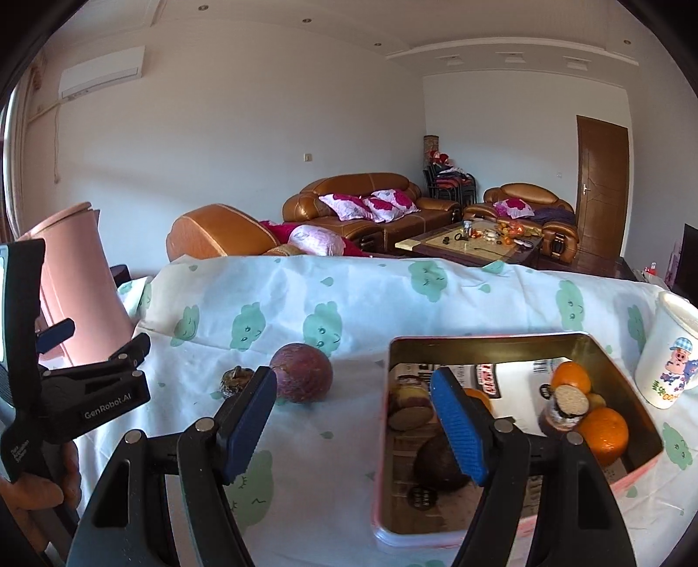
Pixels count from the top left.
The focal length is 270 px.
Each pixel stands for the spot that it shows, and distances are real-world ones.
[request] how far is it the point at (485,328) to the point at (184,207)
[reply] 2.41 m
[request] What is the depth value of the point at (229,93)?
[reply] 1.74 m
[request] Is the point at (259,246) set back farther from the camera than the point at (248,170)? Write 1 for yes and 0 for no.
[reply] 0
[request] Estimate depth: the point at (184,207).
[reply] 1.87 m
[request] Estimate the distance from the camera to the point at (392,96).
[reply] 3.17 m
[request] need distance the point at (248,170) to the point at (259,246)
[reply] 1.56 m
